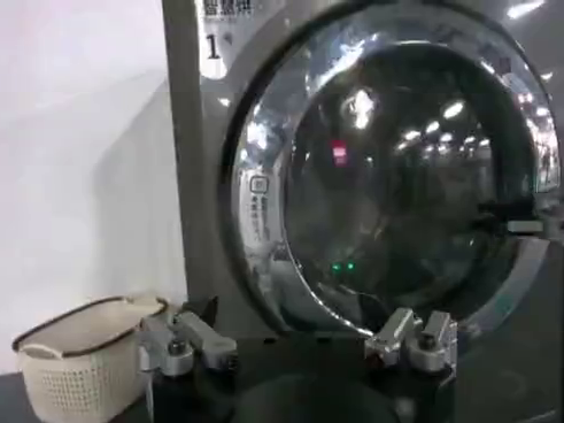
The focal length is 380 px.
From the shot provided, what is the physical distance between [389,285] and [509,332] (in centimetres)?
29.3

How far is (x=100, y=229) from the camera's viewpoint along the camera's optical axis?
50.51 inches

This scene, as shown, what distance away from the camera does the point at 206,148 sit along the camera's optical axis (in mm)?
540

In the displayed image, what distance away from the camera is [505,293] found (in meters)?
0.645

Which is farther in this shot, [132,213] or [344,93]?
[132,213]

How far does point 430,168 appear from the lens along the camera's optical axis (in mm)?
661

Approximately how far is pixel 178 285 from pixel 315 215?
89.1 cm

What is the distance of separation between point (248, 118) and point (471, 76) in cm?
38.0

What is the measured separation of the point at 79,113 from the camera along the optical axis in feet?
4.015

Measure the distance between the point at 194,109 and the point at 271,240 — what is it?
0.214 meters

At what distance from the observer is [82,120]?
1.228m

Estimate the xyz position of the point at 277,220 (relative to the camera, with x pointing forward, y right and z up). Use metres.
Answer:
(0.542, -0.007, -0.012)

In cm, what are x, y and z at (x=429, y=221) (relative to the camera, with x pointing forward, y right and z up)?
(67.9, 26.2, -1.8)

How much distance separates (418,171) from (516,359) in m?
0.454

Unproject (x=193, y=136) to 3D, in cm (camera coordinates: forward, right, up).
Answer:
(53.8, -12.6, 10.7)

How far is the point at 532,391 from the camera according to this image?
78.4 centimetres

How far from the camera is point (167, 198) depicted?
52.00 inches

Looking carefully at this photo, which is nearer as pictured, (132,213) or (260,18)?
(260,18)

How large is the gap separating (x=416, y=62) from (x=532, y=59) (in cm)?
29.8

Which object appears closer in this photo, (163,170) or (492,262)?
(492,262)

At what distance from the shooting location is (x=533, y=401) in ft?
2.575
